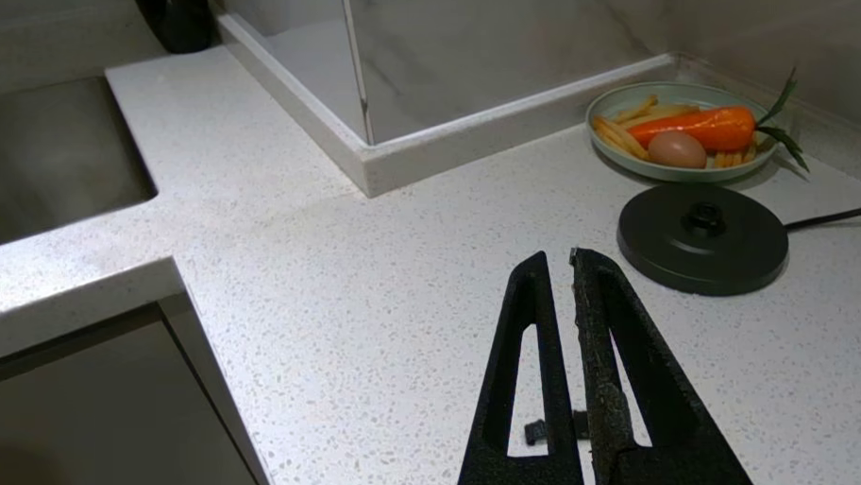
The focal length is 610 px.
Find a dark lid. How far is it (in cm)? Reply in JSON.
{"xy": [700, 235], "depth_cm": 51.3}
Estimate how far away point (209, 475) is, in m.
0.710
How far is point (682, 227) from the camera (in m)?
0.527
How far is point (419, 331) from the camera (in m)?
0.453
